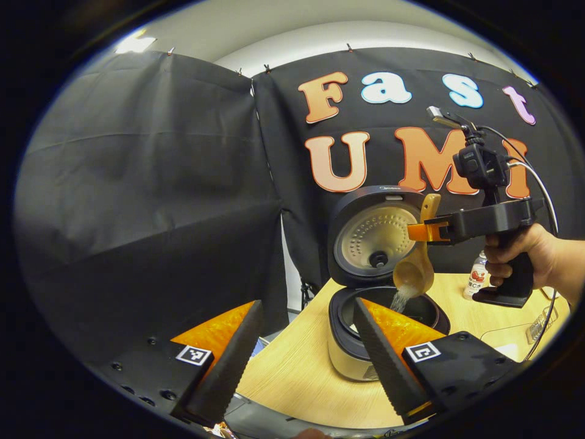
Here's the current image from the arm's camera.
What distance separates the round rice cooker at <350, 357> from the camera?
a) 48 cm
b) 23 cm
b)
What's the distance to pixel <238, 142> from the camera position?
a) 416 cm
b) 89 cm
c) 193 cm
b)
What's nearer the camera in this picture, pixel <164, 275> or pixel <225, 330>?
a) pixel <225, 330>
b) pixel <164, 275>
a)
